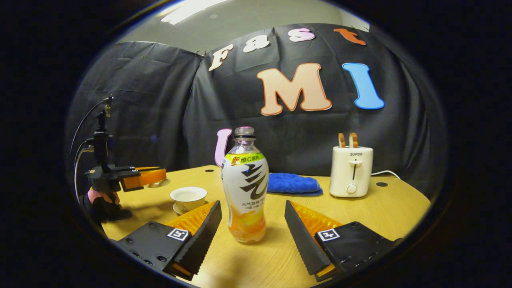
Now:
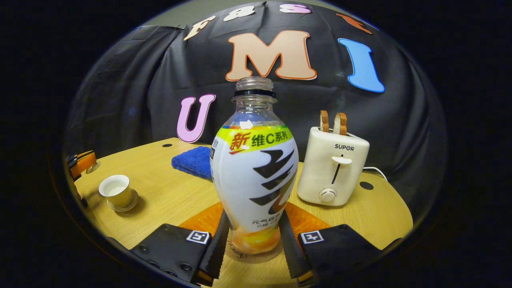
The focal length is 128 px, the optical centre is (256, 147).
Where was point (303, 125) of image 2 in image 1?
[327, 145]
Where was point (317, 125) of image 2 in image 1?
[337, 144]
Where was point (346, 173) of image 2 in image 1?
[361, 171]
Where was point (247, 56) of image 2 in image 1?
[276, 92]
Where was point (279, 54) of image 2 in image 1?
[301, 89]
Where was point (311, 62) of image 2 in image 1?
[325, 93]
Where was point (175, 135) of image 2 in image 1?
[213, 163]
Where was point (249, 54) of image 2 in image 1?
[277, 90]
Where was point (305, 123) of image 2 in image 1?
[329, 144]
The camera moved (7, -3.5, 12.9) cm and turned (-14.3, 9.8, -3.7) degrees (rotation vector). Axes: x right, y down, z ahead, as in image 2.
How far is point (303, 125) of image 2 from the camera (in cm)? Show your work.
Match in image 1: (327, 145)
Lens distortion: too large to triangulate
Depth by eye ≈ 46.1 cm
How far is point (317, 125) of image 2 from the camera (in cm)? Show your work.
Match in image 1: (337, 144)
Lens distortion: too large to triangulate
Depth by eye ≈ 43.3 cm
